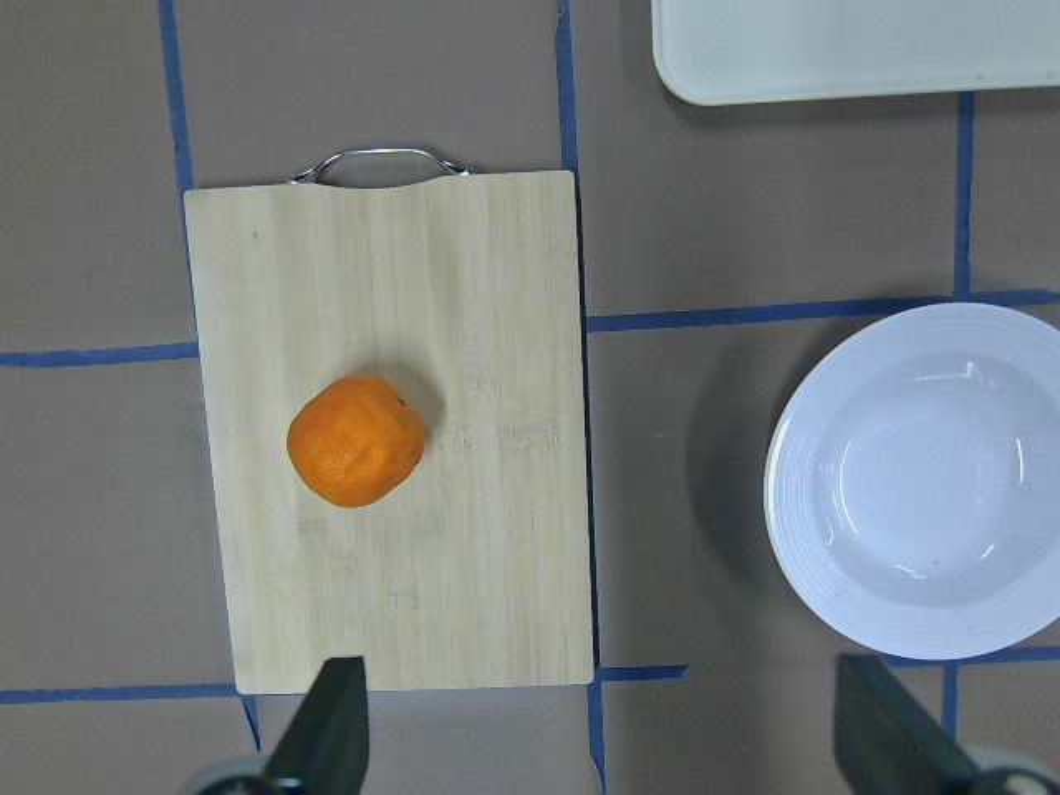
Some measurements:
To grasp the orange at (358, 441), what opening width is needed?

7.1 centimetres

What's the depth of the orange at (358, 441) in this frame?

41.7 centimetres

